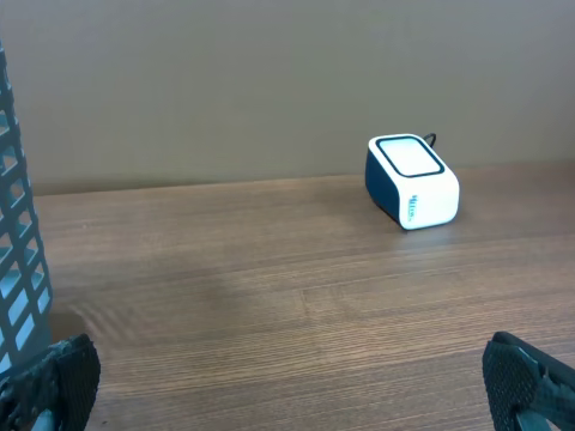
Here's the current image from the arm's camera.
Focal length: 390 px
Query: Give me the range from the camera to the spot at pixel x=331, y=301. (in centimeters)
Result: 37.5 centimeters.
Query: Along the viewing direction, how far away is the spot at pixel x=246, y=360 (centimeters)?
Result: 31.1 centimeters.
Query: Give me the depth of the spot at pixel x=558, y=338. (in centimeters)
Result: 33.3 centimeters.
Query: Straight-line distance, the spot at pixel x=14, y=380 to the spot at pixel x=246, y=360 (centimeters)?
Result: 25.7 centimeters.
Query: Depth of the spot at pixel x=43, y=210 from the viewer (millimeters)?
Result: 529 millimeters.
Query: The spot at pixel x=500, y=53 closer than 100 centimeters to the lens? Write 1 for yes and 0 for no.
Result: 1
